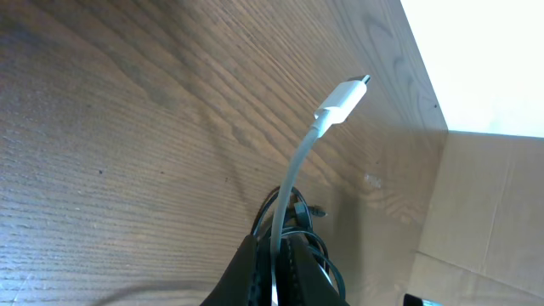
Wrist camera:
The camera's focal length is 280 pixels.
Guess how far the surface at x=176, y=86 is from the lens. Round it. Answer: 0.21 m.
How much more depth does the surface at x=388, y=14 have than the surface at x=30, y=172? Round it. Answer: 0.31 m.
Tell me the distance from the viewpoint to the surface at x=189, y=175. Round it. Answer: 0.23 m.
Which object lies further away from the lens, the surface at x=471, y=217 or the surface at x=285, y=29? Answer: The surface at x=471, y=217.
How far from the surface at x=505, y=25 is the surface at x=388, y=14? Round it. Answer: 0.22 m.
Let me know the depth of the surface at x=505, y=25. Round it. Answer: 0.48 m.
Checking: how far is the surface at x=30, y=172 from the surface at x=285, y=29? Round it. Answer: 0.24 m.
Calculate the distance from the surface at x=176, y=86 to the surface at x=189, y=175. Round it. Answer: 0.07 m.
